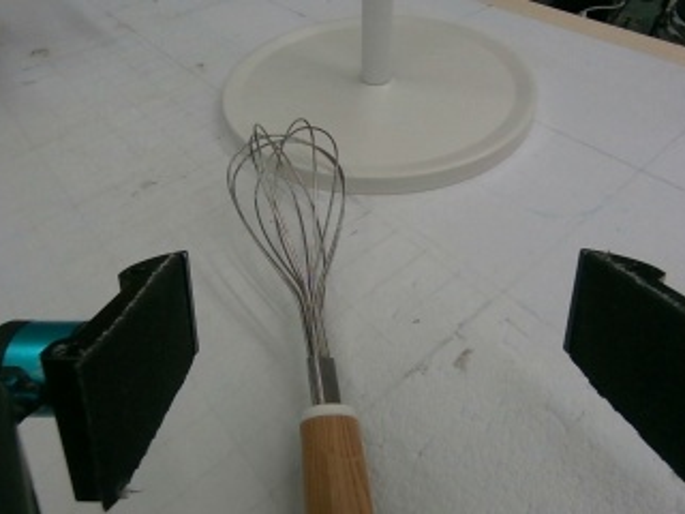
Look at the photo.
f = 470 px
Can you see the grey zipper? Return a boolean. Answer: False
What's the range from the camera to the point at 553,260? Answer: 21.0 cm.
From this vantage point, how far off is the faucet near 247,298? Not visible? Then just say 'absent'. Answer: absent
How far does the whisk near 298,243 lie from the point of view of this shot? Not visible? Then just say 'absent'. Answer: 22.9 cm.
